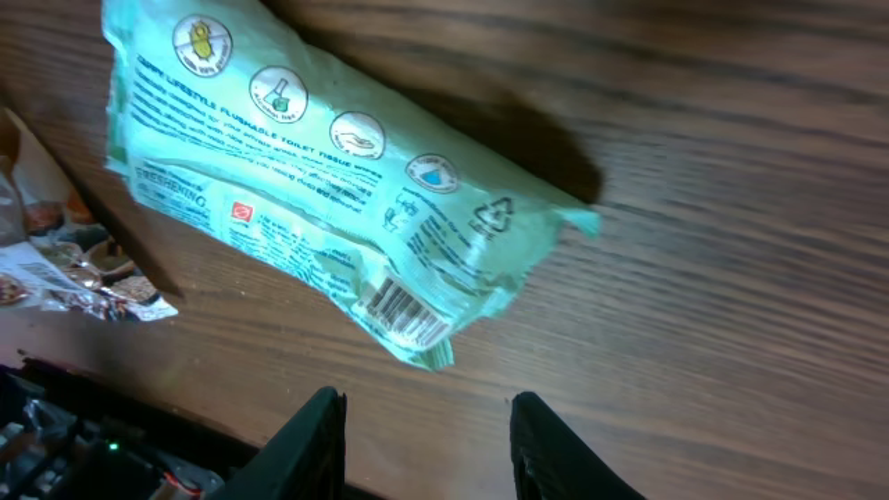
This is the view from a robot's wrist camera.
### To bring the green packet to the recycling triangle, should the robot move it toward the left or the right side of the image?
right

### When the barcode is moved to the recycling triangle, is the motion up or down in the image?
up

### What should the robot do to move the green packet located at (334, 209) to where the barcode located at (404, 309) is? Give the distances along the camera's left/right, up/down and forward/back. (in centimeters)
1.7 right, 2.7 down, 1.4 forward

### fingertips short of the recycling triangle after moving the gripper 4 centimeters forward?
Nope

